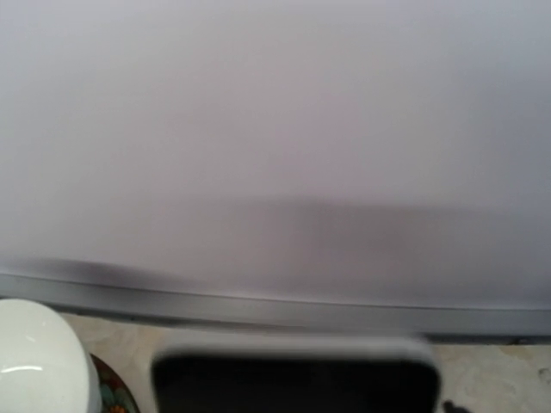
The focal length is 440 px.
Please estimate how far the spot at (158, 190) lies from the spot at (275, 33).
(1) 3 cm
(2) 6 cm
(3) 11 cm
(4) 1 cm
3

Which is nearer to the camera, would you say: the spot at (158, 190) or the spot at (275, 33)?
(1) the spot at (275, 33)
(2) the spot at (158, 190)
1

I need to know: is the spot at (66, 85) over 50 cm from the camera?
(1) No
(2) Yes
1

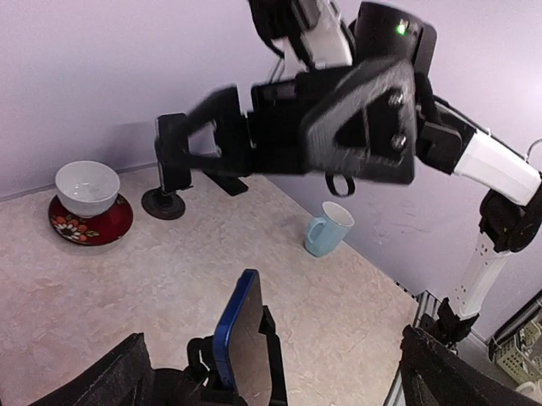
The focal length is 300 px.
Please estimate how far the spot at (77, 370) lies from the spot at (378, 256).
(1) 79 cm
(2) 53 cm
(3) 24 cm
(4) 35 cm
1

Which is nearer to the camera, would you say: the spot at (79, 176) or the spot at (437, 189)?
(1) the spot at (79, 176)
(2) the spot at (437, 189)
1

I need to know: is the spot at (217, 114) over 25 cm from the camera?
(1) No
(2) Yes
1

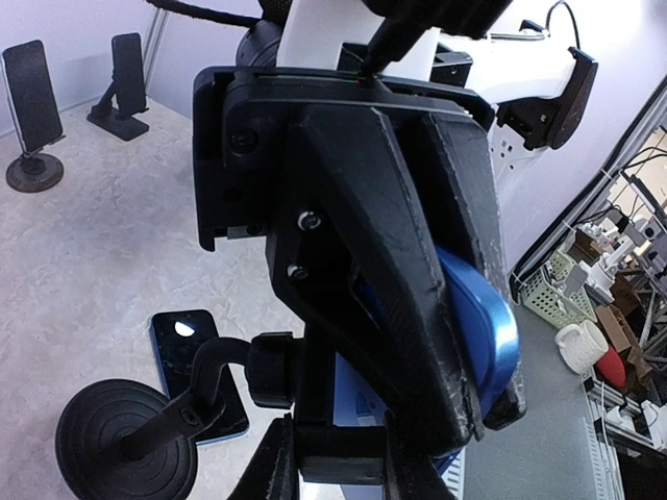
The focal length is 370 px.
Please estimate how far the spot at (35, 134) lies from the spot at (143, 254).
(1) 22 cm
(2) 78 cm
(3) 42 cm
(4) 12 cm
1

Which is nearer to the camera, would you say: the spot at (620, 384) or the spot at (35, 134)?
(1) the spot at (35, 134)
(2) the spot at (620, 384)
1

I need to know: is the spot at (492, 344) over 3 cm from the camera?
(1) No
(2) Yes
2

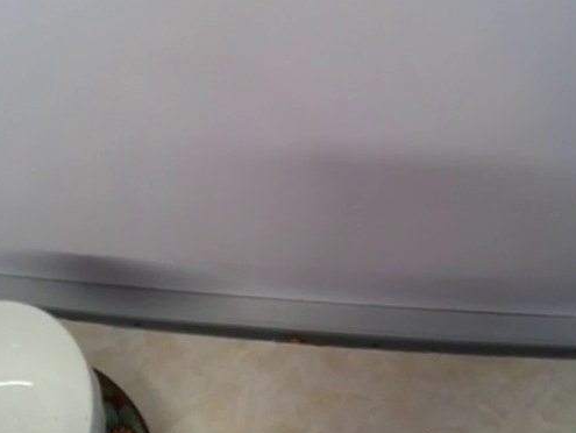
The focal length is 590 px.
Please estimate how far the spot at (556, 148) lies from the spot at (251, 111).
(1) 8 cm
(2) 12 cm
(3) 4 cm
(4) 6 cm
2

Which is nearer to the camera, would you say: the spot at (71, 147) or the spot at (556, 148)?
(1) the spot at (71, 147)
(2) the spot at (556, 148)
2

I need to know: is the spot at (476, 284) over 40 cm from the camera?
(1) Yes
(2) No
2

